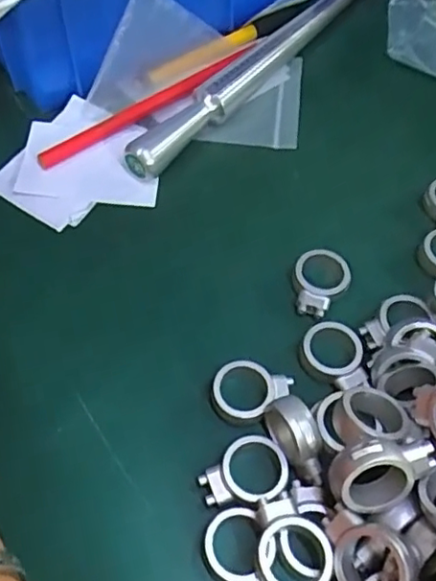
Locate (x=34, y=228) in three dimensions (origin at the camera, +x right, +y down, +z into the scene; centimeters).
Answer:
(-9.6, -3.2, 30.8)

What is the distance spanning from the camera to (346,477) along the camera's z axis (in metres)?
0.20

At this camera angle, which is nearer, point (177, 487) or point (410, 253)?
point (177, 487)

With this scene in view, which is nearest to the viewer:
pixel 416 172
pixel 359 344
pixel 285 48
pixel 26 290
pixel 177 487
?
pixel 177 487

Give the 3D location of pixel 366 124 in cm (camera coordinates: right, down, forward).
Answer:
(8.7, -9.7, 35.0)

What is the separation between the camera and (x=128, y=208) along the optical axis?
1.027 ft

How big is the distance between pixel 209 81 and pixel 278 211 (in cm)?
8.5

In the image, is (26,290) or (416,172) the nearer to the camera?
(26,290)

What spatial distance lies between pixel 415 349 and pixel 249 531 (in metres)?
0.10

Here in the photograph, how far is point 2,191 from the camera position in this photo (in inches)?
12.40

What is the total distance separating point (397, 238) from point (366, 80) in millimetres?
128

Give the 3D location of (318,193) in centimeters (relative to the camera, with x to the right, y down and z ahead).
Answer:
(5.3, -5.1, 31.5)

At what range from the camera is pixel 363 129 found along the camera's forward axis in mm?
348

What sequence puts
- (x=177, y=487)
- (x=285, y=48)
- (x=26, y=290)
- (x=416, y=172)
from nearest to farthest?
(x=177, y=487), (x=26, y=290), (x=416, y=172), (x=285, y=48)

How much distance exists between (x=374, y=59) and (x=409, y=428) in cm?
25.6

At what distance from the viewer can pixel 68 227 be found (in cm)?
30.5

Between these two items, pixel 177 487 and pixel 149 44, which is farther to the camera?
pixel 149 44

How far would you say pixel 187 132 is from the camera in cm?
32.4

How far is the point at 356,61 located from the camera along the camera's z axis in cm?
38.2

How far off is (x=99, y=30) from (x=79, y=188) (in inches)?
3.74

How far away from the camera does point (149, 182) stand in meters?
0.31

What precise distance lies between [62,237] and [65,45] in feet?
0.37

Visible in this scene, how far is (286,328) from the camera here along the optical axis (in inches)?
10.75
